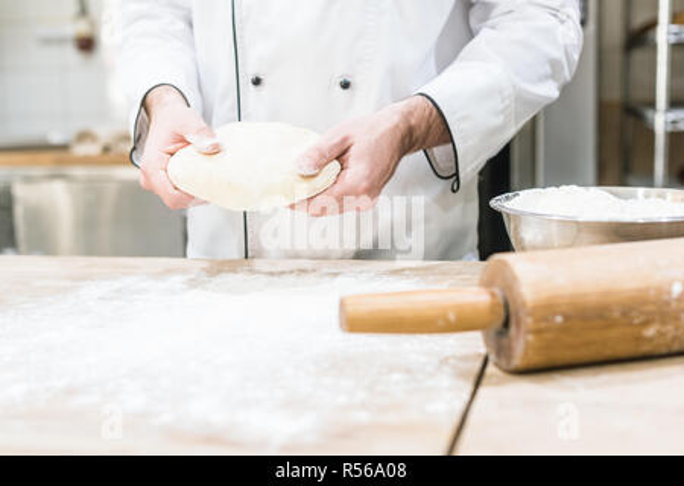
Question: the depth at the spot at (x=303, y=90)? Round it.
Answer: 1.4 m

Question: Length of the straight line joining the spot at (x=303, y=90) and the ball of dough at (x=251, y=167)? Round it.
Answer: 0.2 m

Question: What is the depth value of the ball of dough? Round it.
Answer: 1.2 m

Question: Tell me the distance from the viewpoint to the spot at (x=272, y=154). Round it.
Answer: 1.3 m

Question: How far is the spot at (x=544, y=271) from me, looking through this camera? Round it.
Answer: 0.9 m

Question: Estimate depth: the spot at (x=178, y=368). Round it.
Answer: 1.0 m

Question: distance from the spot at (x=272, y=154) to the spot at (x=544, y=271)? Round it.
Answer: 0.4 m

